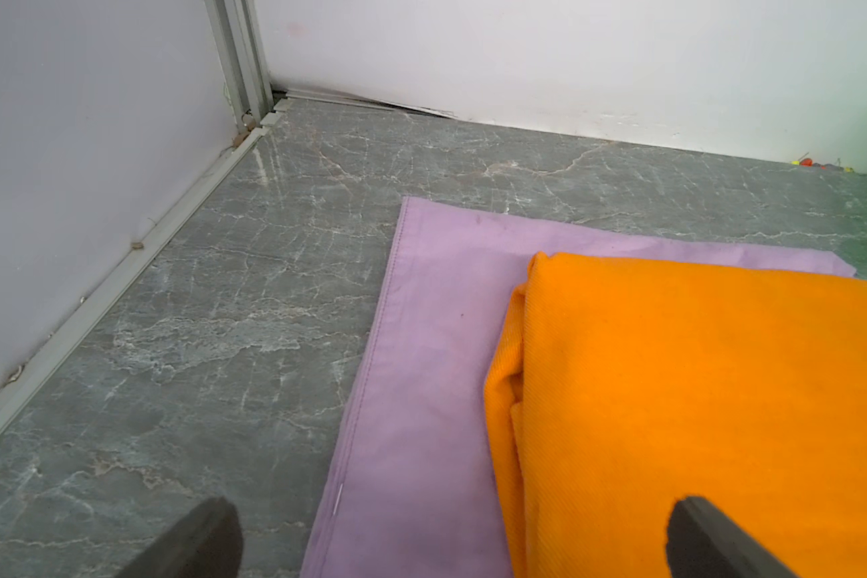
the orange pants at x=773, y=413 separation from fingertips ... 150 millimetres
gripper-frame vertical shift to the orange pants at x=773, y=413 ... down by 38 millimetres
